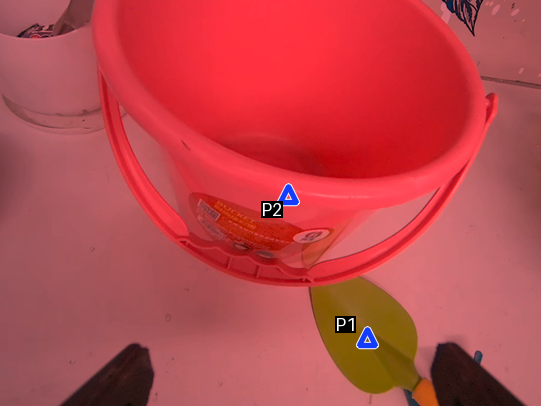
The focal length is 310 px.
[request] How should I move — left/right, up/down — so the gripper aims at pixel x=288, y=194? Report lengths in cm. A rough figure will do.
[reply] 0 left / 3 up
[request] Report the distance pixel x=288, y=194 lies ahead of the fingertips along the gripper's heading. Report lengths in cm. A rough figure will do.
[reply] 3
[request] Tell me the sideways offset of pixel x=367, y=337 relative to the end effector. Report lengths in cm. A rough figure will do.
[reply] 6 right
